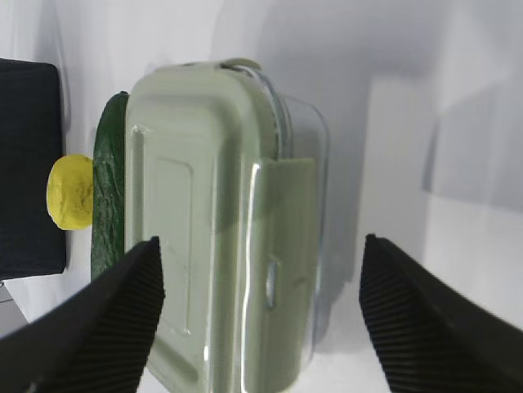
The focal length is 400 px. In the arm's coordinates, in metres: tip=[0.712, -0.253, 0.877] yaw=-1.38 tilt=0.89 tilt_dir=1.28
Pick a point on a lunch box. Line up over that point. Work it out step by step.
Lunch box: at (221, 222)
Going straight down, the gripper lands at: (372, 237)
Offset right in the picture ≈ -0.022 m
Offset up in the picture ≈ 0.010 m
Picture right, in the arm's axes = (cos(yaw), sin(yaw)) = (cos(-1.38), sin(-1.38)) = (0.190, -0.982)
Picture up, in the arm's axes = (-sin(yaw), cos(yaw)) = (0.982, 0.190)
Move = offset right × picture right + offset up × picture up = -0.022 × (0.190, -0.982) + 0.010 × (0.982, 0.190) = (0.006, 0.024) m
Goal = tip + move = (0.712, -0.253) + (0.006, 0.024) = (0.718, -0.229) m
Length of the move = √(0.006² + 0.024²) = 0.025 m
Lined up to begin with (within 0.02 m)? 0.025 ≥ 0.02, so no
